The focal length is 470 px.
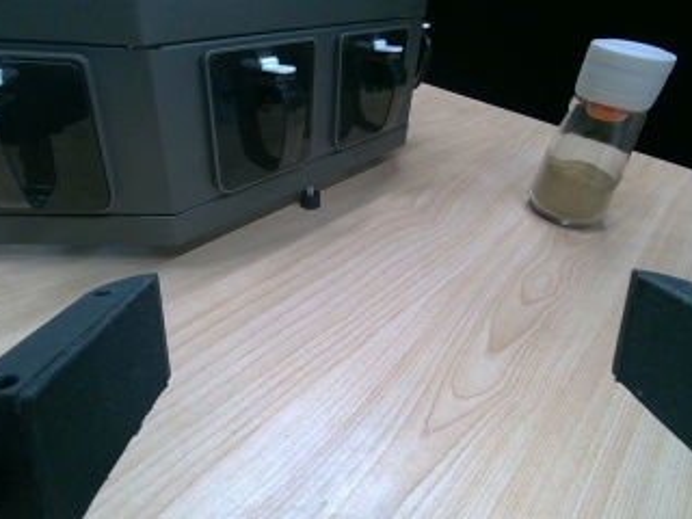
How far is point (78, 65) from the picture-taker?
22.9 centimetres

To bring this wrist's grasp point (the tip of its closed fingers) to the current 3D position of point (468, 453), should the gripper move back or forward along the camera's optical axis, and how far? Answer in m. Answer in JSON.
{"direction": "forward", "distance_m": 0.106}

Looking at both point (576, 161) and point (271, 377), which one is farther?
point (576, 161)

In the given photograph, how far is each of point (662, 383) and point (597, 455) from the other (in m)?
0.167

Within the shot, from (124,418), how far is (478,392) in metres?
0.207

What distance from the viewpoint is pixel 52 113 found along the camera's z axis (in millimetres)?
239

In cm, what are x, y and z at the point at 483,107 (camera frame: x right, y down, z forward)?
(20.5, -22.8, 70.4)

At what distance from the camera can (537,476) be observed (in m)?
0.213

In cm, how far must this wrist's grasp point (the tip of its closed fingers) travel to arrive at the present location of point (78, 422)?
6.8

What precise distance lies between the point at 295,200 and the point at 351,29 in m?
0.139

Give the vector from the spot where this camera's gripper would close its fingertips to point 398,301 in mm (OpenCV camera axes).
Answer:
(26, 20, 192)

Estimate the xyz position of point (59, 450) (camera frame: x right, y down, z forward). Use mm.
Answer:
(-38, 25, 61)

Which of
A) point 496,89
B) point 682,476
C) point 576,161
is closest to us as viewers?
point 682,476

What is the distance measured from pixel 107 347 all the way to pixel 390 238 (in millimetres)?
306

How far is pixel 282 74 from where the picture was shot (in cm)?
28.1

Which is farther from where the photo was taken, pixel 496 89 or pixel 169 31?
pixel 496 89

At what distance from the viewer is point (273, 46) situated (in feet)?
0.942

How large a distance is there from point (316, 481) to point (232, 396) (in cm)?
6.0

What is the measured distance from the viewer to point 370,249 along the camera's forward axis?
13.85 inches

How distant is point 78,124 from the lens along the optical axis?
0.244 metres

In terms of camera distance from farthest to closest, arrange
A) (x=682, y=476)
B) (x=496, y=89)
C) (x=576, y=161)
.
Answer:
(x=496, y=89)
(x=576, y=161)
(x=682, y=476)

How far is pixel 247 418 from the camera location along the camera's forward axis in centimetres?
22.2

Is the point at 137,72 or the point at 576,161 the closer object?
the point at 137,72

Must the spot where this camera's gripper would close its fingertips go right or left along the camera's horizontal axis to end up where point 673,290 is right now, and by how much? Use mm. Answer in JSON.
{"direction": "right", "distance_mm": 51}

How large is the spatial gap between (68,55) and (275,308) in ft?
0.562

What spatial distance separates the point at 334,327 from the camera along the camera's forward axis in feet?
0.918

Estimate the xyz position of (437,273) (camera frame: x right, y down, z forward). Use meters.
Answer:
(0.065, 0.010, 0.336)
